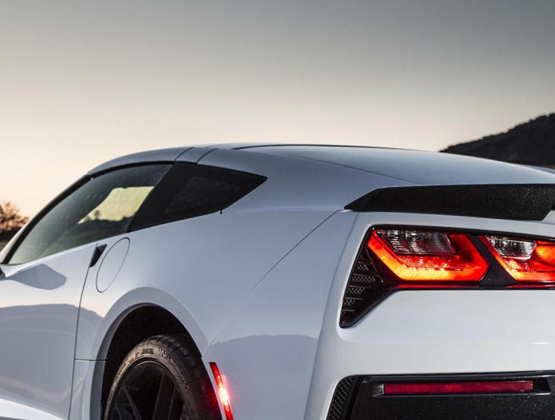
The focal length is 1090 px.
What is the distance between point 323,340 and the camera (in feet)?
8.73

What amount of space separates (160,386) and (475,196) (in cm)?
122

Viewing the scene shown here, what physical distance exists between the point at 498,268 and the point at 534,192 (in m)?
0.24

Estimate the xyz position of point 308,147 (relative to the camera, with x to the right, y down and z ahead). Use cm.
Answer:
(11, -22, 379)

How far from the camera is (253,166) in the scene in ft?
11.4

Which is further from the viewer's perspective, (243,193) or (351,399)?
(243,193)

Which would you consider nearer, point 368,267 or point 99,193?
point 368,267

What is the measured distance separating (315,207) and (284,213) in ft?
0.45

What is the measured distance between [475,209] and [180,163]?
4.70 ft

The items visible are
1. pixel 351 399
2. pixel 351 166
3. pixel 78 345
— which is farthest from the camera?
pixel 78 345

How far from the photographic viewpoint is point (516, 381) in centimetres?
267

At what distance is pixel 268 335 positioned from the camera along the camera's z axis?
9.30ft

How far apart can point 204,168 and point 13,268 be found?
4.35ft

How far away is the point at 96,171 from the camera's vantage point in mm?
4584

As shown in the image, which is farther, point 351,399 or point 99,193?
point 99,193

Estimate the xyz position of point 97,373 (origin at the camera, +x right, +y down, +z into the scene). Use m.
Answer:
(-0.61, 0.55, 3.70)

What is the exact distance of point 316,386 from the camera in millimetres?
2657

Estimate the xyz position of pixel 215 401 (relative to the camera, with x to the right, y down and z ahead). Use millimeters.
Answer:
(-170, 528, 2995)

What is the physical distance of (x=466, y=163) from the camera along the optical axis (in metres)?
3.59

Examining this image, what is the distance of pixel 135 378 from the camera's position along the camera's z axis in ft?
11.2

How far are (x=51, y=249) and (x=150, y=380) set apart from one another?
4.19ft

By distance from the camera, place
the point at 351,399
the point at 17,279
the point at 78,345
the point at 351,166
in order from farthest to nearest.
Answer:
the point at 17,279, the point at 78,345, the point at 351,166, the point at 351,399

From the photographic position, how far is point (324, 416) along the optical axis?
266 cm
